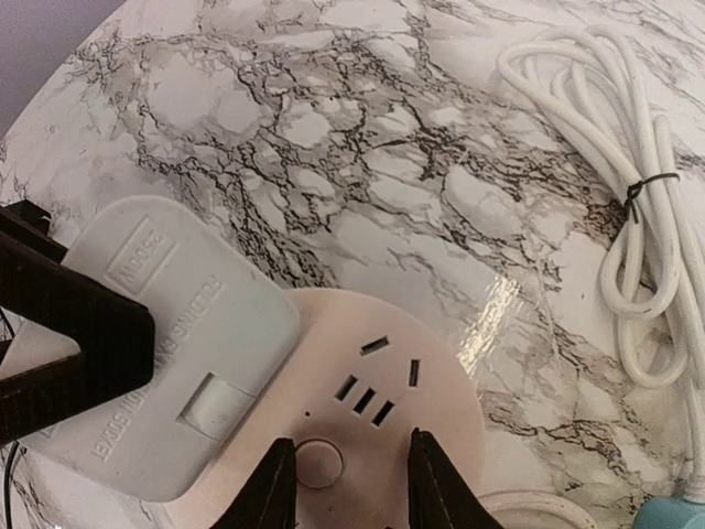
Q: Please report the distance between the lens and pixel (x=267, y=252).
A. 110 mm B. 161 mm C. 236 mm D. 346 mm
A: B
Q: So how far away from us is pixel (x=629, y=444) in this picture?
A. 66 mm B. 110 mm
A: B
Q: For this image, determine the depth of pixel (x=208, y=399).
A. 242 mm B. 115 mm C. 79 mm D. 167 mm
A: C
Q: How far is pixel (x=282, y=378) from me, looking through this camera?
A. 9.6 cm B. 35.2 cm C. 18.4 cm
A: A
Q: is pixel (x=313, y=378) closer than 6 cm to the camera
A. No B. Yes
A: A
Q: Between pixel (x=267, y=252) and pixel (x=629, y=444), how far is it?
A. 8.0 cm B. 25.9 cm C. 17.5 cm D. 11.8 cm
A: C
